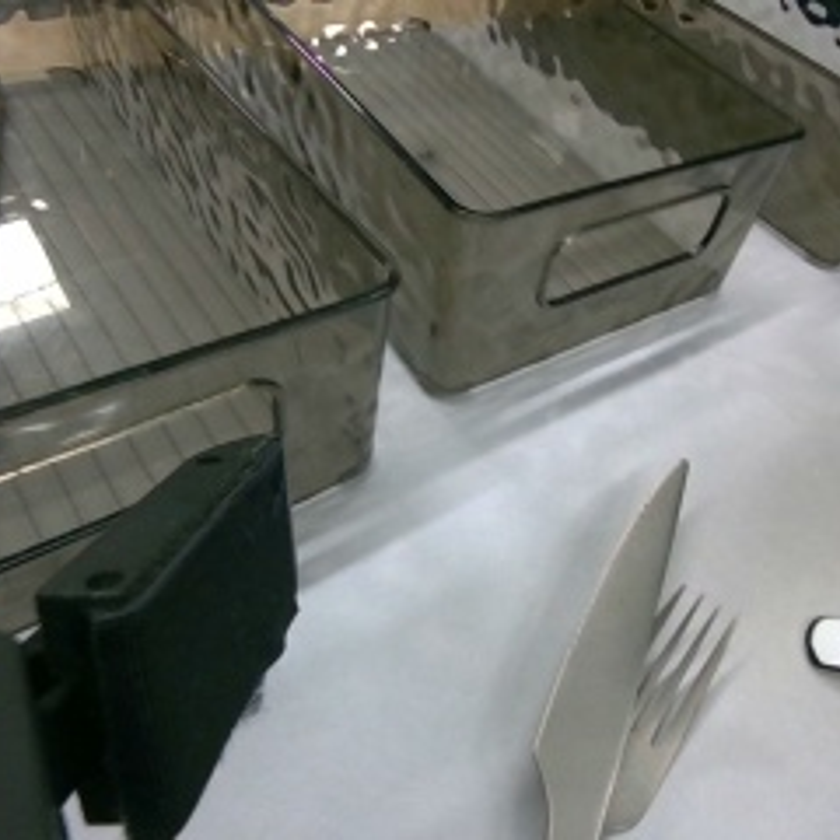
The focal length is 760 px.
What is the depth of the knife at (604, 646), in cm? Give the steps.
Real span ≈ 1.8 cm
Opposite edges: (575, 639), (642, 657)
Span in the image = √((642 - 575)² + (657 - 639)²) = 69 px
Distance = focal length × real span / span in the image = 760 × 1.8 / 69 = 19.8 cm
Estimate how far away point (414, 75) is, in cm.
39.7
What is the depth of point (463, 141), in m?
0.37
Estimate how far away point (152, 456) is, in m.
0.22
